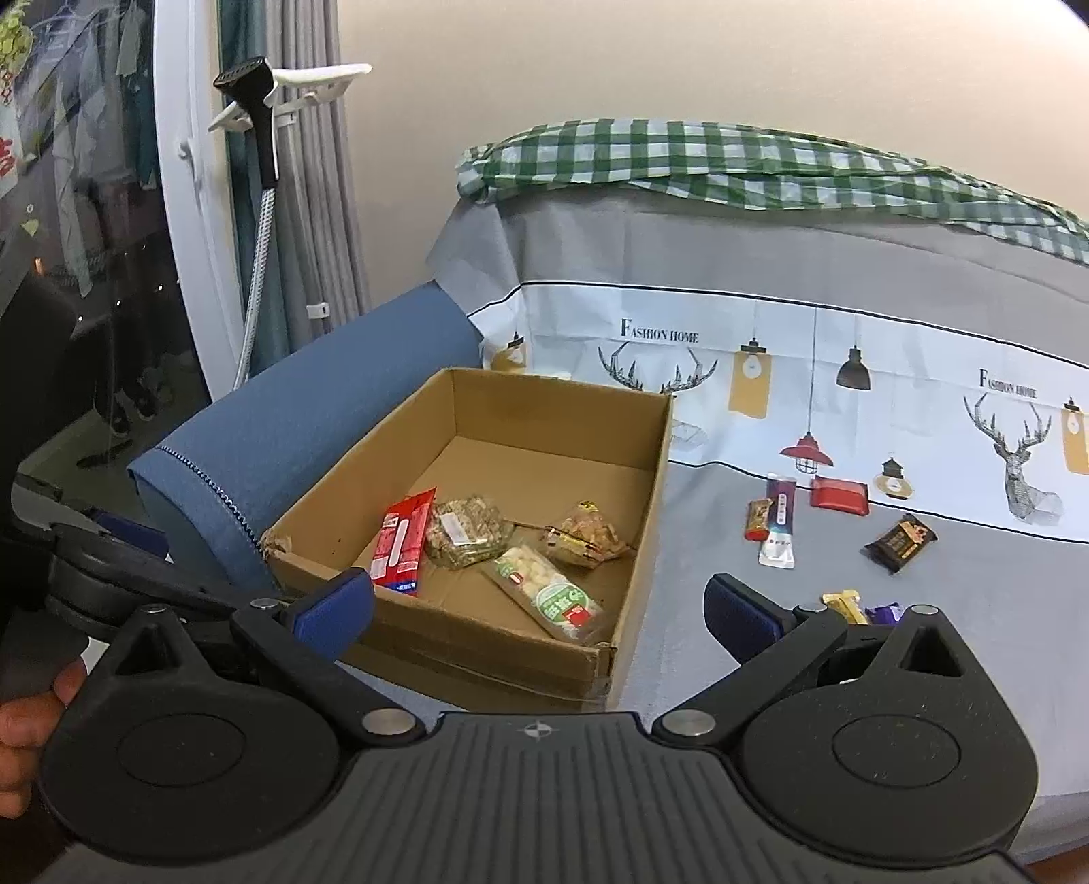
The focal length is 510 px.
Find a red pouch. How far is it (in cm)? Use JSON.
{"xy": [839, 494], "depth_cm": 56.5}
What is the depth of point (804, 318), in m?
0.689
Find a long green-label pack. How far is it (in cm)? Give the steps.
Pixel: (552, 592)
Edges: (530, 617), (566, 577)
Size in the image = √((566 - 530)² + (617 - 577)²) = 54 px
True size ≈ 4.4 cm
Depth = focal length · true size / size in the image = 510 · 4.4 / 54 = 41.6 cm
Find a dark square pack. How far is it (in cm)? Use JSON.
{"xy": [900, 541], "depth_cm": 47.7}
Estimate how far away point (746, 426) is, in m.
0.695
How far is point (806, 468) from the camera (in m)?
0.623
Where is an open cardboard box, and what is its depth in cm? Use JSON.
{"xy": [491, 640], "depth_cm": 30.9}
